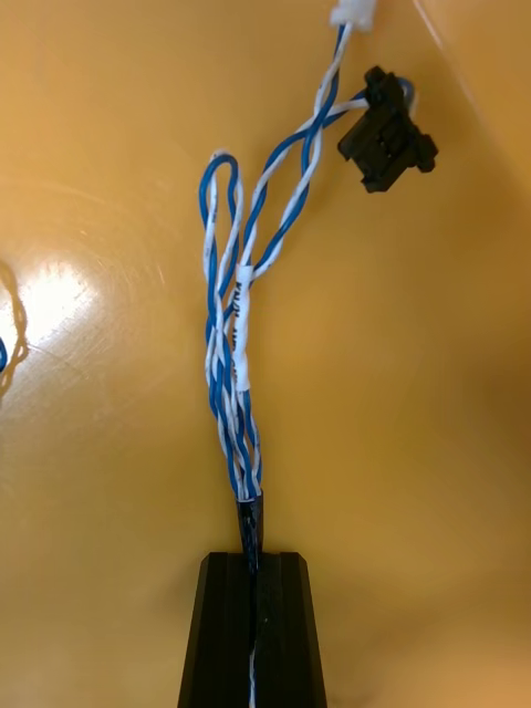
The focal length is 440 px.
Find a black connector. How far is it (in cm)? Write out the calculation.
Location: (388, 115)
Edges: (338, 147), (410, 115)
Size in pixels = √((410 − 338)² + (147 − 115)²) = 79 px
Real size ≈ 1.1 cm
Depth = focal length × real size / size in pixels = 440 × 1.1 / 79 = 6.1 cm
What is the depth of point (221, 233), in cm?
7.7
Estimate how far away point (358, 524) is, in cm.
9.5
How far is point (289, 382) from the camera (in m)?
0.086
